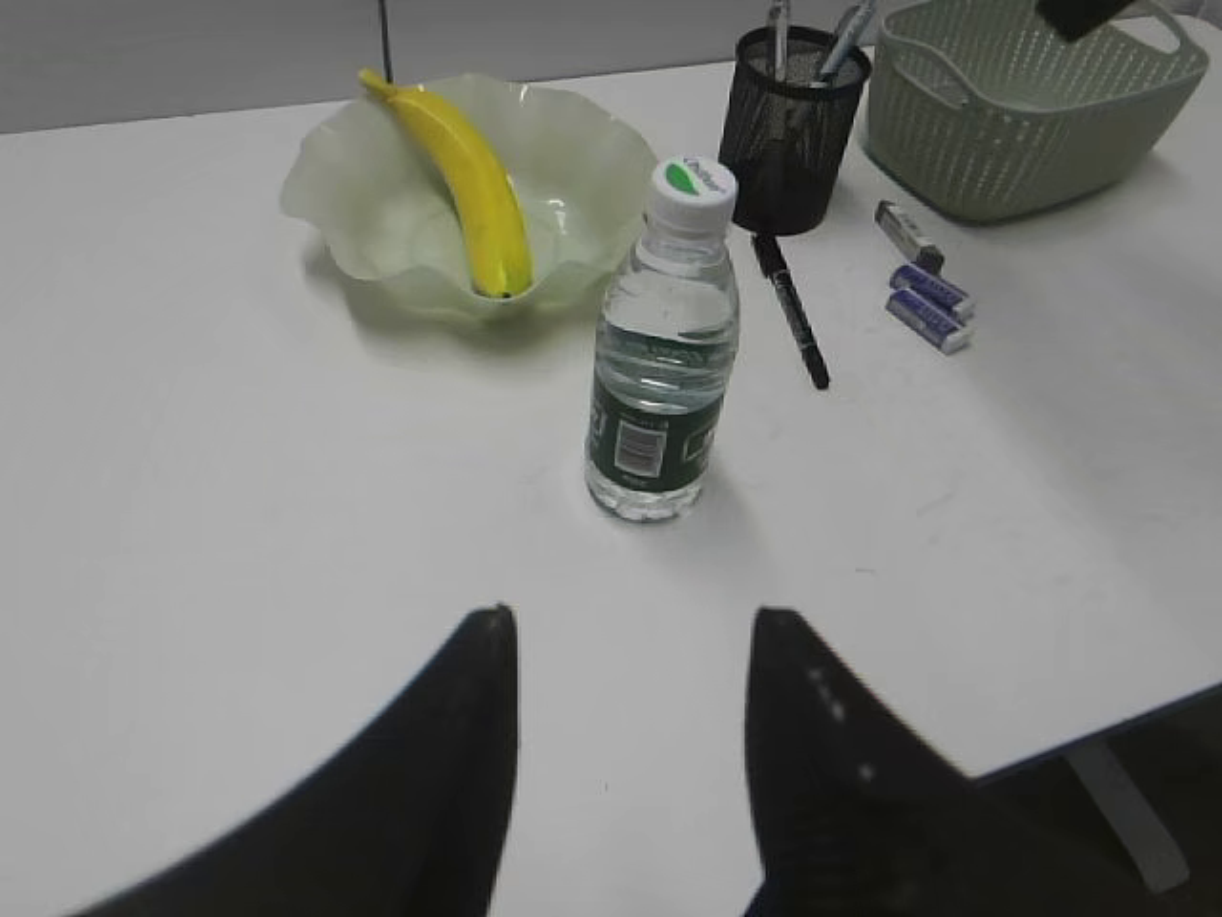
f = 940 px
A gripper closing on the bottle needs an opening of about 2.2 inches.
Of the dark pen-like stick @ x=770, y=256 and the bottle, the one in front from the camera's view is the bottle.
